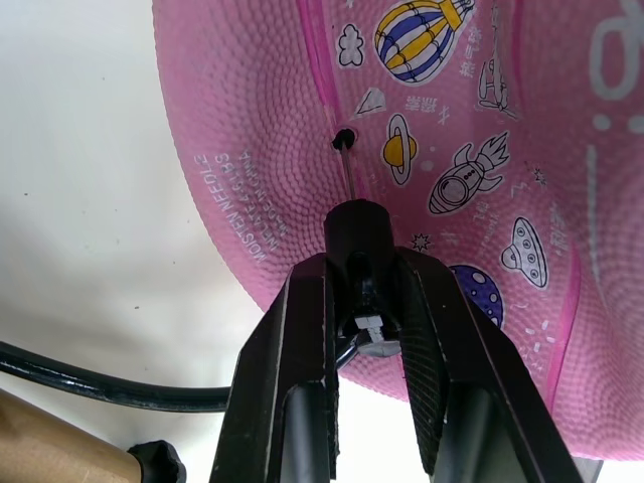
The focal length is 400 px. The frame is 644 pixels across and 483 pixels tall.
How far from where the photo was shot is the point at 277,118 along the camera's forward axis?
8.9 centimetres

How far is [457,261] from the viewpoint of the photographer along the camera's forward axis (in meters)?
0.11

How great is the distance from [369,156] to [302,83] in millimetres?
26

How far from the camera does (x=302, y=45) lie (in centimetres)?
8.4

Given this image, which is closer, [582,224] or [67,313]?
[582,224]

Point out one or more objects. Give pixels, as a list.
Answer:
- needle [347, 169]

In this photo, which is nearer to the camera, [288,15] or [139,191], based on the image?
[288,15]

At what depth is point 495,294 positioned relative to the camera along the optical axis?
0.343ft

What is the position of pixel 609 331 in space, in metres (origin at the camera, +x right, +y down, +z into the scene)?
(0.064, 0.021, 0.087)

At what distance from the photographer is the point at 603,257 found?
0.07 m

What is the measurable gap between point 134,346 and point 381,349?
0.09 meters

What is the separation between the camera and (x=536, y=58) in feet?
0.23

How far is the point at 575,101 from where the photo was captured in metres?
0.07

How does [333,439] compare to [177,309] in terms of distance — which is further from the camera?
[177,309]

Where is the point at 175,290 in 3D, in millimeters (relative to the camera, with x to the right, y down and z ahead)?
(-52, 18, 139)

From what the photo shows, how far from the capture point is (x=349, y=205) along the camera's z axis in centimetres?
9.2

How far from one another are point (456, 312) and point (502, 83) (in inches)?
2.17
